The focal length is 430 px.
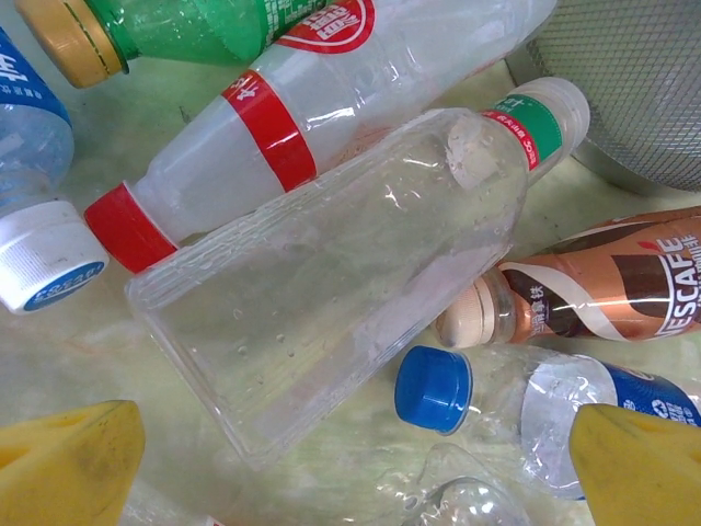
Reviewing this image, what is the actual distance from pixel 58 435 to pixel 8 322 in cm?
10.6

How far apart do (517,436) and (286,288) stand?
109mm

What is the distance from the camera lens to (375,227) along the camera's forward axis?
0.403 ft

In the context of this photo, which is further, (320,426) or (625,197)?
(625,197)

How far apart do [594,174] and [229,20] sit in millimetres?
205

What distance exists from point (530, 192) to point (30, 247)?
21.7 cm

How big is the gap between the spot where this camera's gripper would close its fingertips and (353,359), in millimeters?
21

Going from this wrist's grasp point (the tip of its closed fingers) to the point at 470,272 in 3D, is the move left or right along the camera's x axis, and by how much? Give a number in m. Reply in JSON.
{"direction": "right", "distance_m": 0.039}

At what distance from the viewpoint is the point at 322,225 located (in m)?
0.116

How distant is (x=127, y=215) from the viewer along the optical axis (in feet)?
0.461

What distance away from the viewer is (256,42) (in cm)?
15.8

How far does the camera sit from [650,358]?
0.767 feet

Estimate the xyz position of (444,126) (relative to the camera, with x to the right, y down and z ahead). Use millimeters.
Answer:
(31, -46, 144)

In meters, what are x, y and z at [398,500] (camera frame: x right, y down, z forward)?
(0.018, 0.092, 0.166)

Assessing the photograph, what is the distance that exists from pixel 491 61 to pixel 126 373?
0.192 meters

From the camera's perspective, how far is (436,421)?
0.159m

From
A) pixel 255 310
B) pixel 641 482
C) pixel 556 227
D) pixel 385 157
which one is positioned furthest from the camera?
pixel 556 227

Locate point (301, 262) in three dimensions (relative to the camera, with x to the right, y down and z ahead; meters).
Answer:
(-0.013, 0.000, 0.111)

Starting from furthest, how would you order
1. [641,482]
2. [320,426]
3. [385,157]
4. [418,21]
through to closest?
[320,426] → [418,21] → [385,157] → [641,482]

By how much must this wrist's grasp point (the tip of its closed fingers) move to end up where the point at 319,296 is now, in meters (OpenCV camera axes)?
(-0.009, -0.021, 0.016)

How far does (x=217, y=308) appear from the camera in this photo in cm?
10.1

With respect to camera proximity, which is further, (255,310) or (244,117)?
(244,117)

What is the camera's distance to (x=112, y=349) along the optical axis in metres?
0.160

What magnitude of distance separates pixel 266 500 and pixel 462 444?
8.1 cm

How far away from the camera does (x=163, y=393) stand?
16.3cm

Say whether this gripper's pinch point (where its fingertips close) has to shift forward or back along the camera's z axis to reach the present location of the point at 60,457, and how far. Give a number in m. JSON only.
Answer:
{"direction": "back", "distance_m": 0.025}

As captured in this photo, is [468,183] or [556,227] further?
[556,227]
